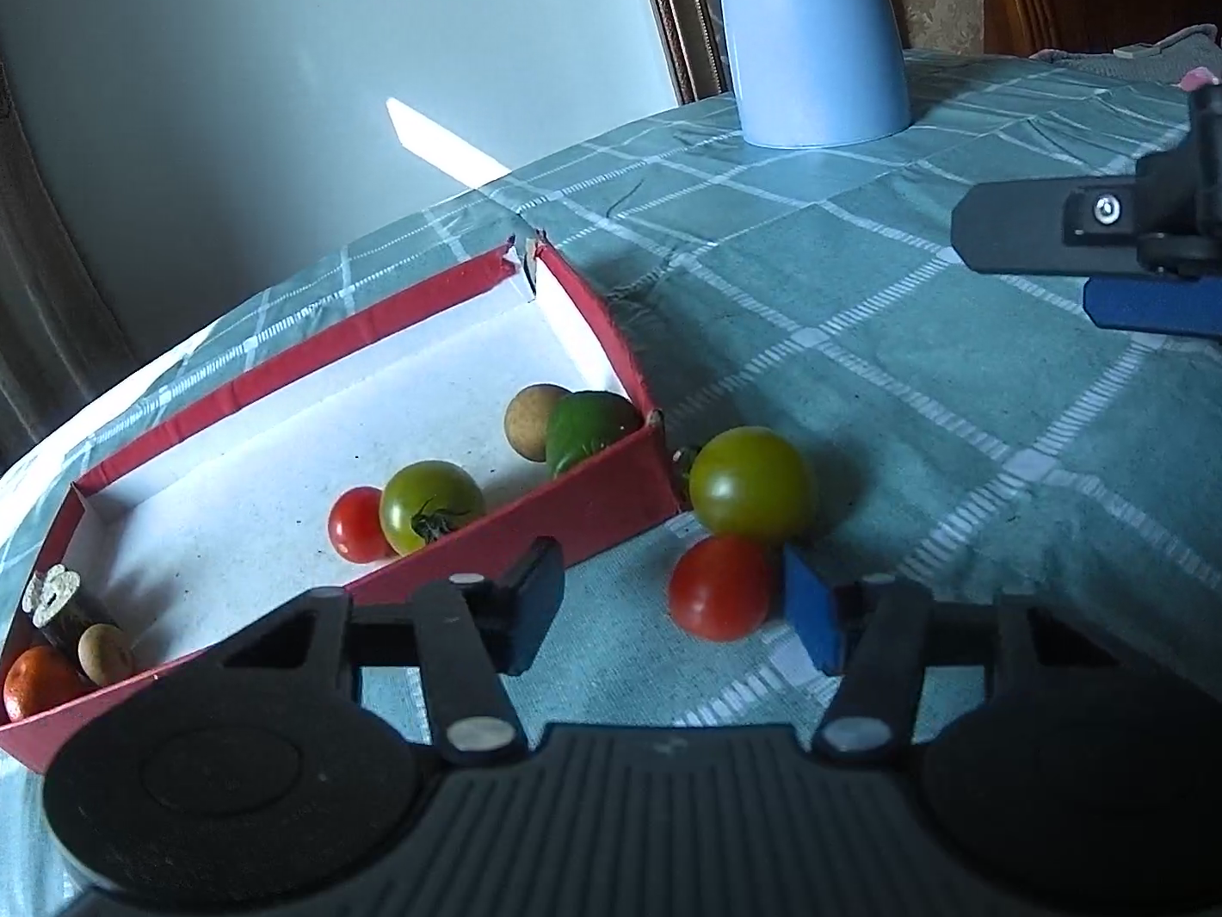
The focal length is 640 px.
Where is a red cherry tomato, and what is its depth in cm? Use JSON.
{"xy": [724, 581], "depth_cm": 14.5}
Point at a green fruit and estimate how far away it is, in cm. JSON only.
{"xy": [590, 418], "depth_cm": 18.7}
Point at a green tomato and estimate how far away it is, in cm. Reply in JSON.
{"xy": [753, 485], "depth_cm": 15.9}
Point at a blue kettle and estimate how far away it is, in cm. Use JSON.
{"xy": [815, 52], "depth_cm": 42.2}
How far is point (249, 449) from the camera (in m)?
0.284
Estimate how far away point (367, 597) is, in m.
0.152
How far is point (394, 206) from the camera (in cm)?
103.0
